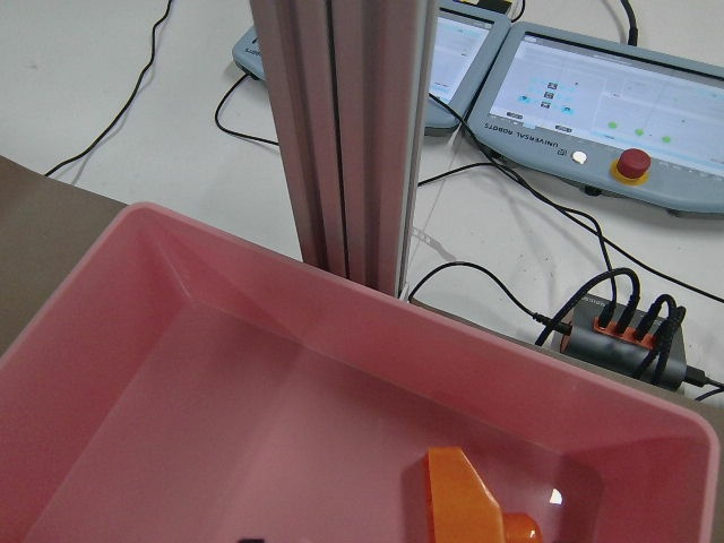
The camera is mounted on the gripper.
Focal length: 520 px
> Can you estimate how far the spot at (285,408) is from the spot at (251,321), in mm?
Estimated: 67 mm.
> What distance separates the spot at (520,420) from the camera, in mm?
308 mm or so.
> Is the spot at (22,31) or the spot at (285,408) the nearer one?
The spot at (285,408) sits closer.
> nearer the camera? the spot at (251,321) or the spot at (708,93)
I'd say the spot at (251,321).
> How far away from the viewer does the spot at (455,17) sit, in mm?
Around 669 mm.
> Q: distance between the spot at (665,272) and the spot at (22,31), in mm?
~868 mm
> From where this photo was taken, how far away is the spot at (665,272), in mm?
Approximately 510 mm.
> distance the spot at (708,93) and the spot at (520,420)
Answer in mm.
I get 504 mm.
